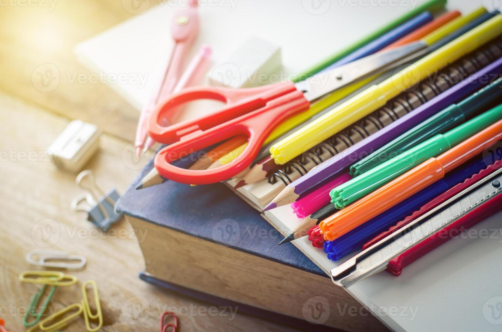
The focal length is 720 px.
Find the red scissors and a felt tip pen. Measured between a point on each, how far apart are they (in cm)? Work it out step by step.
Red scissors: at (251, 113), depth ≈ 35.3 cm
Felt tip pen: at (399, 211), depth ≈ 31.8 cm
Offset in the image plane ≈ 8.0 cm
Depth offset = 35.3 − 31.8 = 3.5 cm
Total distance = √(offset in the image plane² + depth offset²) = √(8.0² + 3.5²) = 8.7 cm
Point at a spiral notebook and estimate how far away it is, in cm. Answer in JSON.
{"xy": [360, 131], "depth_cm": 35.0}
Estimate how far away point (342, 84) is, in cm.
36.3
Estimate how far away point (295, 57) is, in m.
0.422
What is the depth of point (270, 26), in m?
0.447
